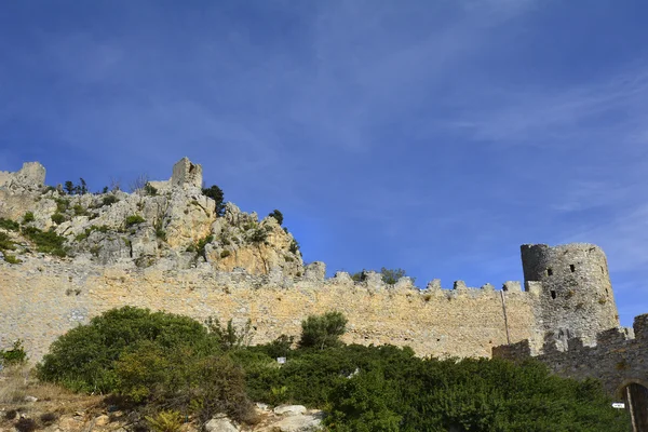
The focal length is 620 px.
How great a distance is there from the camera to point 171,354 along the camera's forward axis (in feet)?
47.8

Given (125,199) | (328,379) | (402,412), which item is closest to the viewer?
(402,412)

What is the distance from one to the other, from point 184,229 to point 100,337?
63.8 feet

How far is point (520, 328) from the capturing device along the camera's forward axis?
2700cm

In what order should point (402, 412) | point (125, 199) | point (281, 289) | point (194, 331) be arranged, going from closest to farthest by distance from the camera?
point (402, 412) → point (194, 331) → point (281, 289) → point (125, 199)

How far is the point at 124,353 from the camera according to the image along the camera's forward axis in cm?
1530

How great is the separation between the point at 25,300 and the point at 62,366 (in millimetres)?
4231

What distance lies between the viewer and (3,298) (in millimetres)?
19812

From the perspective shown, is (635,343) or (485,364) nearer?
(485,364)

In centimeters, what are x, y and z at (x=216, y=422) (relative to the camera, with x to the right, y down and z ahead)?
(-228, 438, 1305)

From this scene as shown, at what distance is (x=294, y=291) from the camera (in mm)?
24375

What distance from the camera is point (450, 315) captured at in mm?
26219

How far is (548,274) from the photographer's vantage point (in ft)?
92.5

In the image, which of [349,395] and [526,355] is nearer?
[349,395]

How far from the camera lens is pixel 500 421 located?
39.7 ft

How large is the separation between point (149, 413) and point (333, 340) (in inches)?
401

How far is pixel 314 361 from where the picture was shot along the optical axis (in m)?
17.2

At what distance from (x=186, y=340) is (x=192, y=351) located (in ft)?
6.53

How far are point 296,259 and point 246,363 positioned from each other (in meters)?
20.6

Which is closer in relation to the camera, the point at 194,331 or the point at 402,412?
the point at 402,412

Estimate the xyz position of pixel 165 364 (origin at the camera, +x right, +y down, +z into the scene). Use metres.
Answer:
(-3.57, 3.35, 13.91)

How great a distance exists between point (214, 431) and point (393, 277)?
35.7 meters

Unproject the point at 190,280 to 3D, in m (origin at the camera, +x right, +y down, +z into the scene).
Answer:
(-4.94, 2.38, 22.81)
